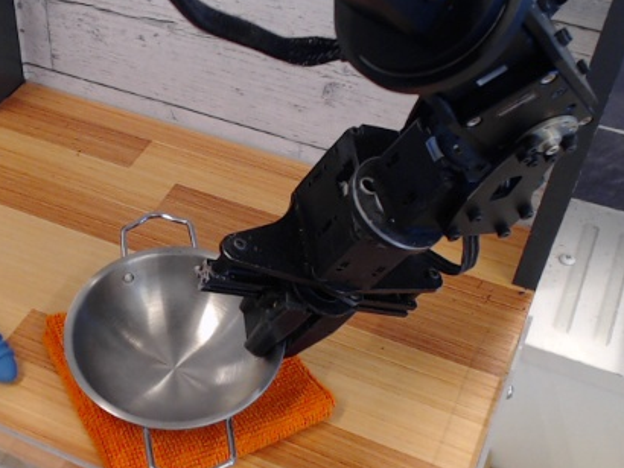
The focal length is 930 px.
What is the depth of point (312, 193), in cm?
37.4
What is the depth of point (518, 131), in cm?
27.3
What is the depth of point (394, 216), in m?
0.33
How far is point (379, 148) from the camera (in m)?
0.35
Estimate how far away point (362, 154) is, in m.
0.35
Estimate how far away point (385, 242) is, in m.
0.33
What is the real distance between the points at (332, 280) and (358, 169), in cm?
4.8
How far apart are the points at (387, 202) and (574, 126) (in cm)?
7.1
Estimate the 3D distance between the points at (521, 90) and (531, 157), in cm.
3.8
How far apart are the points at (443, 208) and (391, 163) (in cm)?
2.4
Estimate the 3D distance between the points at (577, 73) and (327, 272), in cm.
12.9
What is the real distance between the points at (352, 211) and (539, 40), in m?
0.11
